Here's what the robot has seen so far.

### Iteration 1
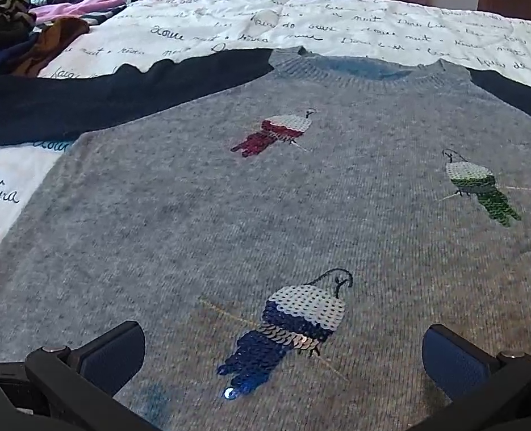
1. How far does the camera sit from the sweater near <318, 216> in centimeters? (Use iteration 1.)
23.8 centimeters
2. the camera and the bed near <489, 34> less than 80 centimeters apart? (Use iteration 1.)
yes

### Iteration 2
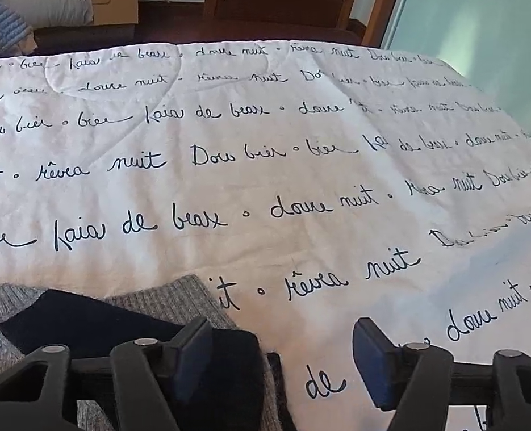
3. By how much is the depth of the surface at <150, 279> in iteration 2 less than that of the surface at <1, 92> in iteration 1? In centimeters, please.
13.9 centimeters
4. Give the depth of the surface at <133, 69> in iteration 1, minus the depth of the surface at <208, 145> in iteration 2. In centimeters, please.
5.9 centimeters
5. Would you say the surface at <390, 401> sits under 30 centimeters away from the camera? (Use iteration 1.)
yes
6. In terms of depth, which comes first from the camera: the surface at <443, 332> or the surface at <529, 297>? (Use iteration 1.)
the surface at <443, 332>
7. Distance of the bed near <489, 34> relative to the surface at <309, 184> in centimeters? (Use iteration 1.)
48.2 centimeters
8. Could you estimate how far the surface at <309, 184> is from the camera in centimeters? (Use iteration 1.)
26.3 centimeters
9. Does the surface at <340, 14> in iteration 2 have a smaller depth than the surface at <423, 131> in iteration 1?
no
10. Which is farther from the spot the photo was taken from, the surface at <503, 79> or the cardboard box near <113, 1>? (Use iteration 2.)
the cardboard box near <113, 1>
